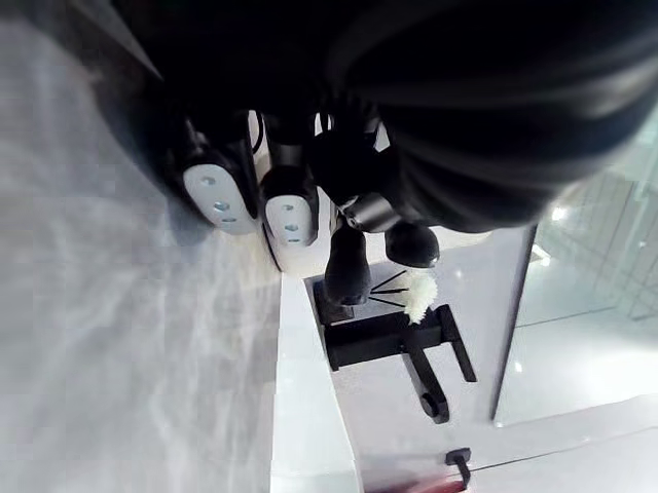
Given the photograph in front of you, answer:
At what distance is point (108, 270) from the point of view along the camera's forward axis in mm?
61

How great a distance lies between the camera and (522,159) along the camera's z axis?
5.0 centimetres

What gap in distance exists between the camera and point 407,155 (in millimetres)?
62

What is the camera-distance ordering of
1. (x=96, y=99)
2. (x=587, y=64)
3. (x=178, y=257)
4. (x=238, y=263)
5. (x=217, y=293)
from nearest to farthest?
(x=587, y=64) → (x=96, y=99) → (x=178, y=257) → (x=217, y=293) → (x=238, y=263)

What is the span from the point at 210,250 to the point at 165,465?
6.0 centimetres

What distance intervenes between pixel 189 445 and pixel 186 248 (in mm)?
55

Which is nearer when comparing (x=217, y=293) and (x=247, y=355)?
(x=217, y=293)

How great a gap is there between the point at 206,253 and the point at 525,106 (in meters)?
0.092

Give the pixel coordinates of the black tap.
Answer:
(391, 334)

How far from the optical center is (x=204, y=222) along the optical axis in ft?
0.331

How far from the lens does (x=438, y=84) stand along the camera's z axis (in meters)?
0.050

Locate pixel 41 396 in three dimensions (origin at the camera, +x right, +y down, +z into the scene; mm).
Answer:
(-43, 20, 45)

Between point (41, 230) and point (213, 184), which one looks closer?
point (41, 230)

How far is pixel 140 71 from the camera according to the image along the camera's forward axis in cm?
7.6

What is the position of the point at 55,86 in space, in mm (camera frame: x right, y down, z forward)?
(-50, -30, 54)

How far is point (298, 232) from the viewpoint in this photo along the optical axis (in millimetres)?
103

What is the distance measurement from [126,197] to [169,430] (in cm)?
5.8

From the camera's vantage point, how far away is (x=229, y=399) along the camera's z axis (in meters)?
0.115
